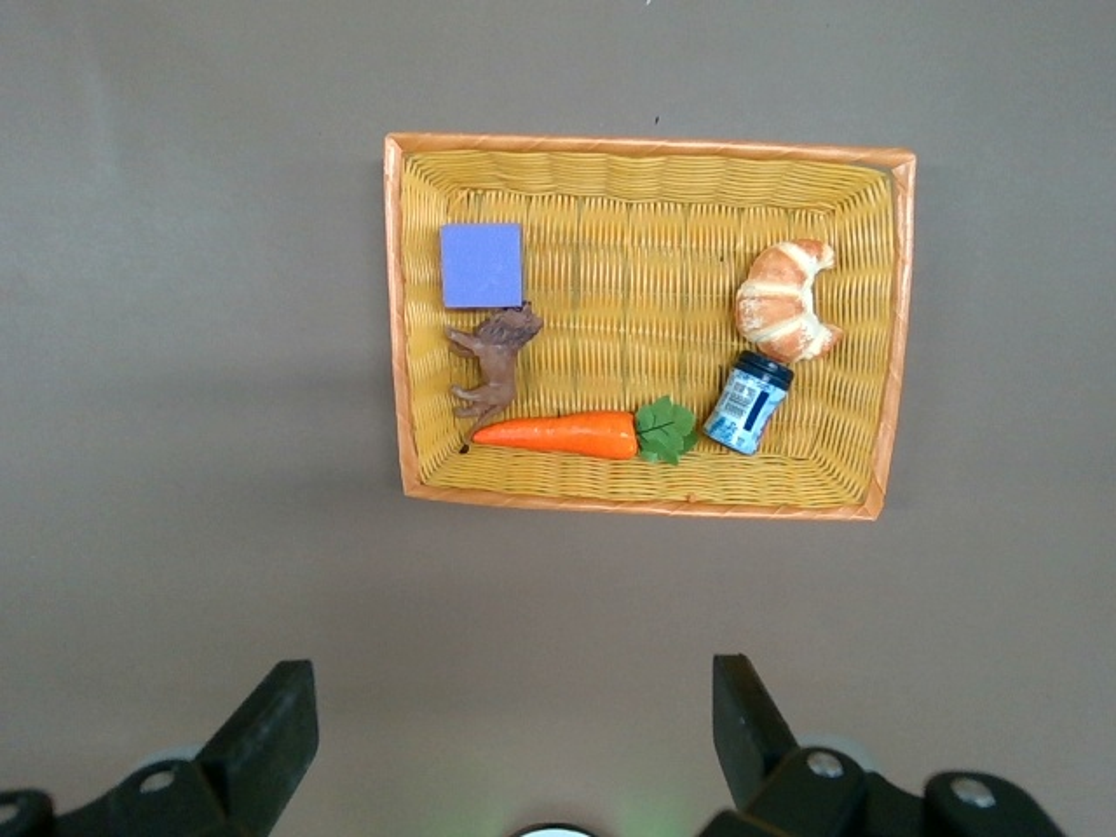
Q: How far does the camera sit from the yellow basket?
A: 0.563 meters
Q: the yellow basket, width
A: 0.396 meters
